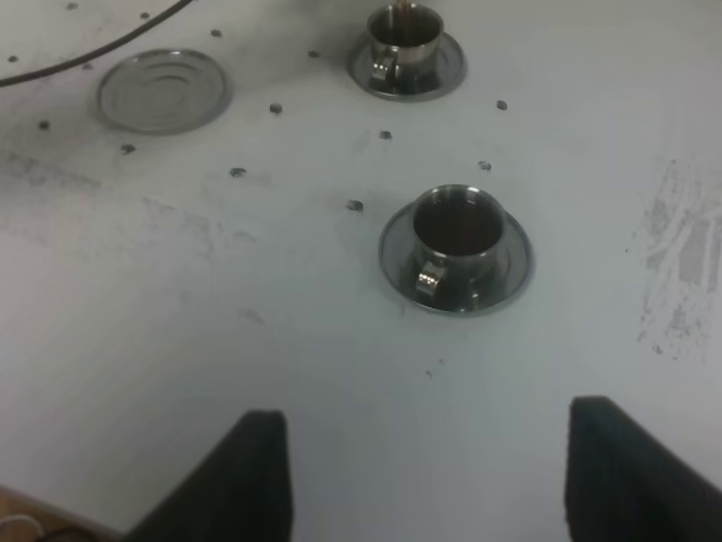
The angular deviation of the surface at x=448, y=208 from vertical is 76 degrees.
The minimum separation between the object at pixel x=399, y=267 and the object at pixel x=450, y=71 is 12.4 centimeters.
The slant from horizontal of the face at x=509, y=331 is 0 degrees.
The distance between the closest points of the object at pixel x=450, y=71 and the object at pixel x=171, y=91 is 9.2 centimeters.
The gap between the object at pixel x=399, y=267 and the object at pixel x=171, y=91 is 17.0 centimeters.
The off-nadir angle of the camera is 39 degrees.
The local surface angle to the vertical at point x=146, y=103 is 90 degrees.
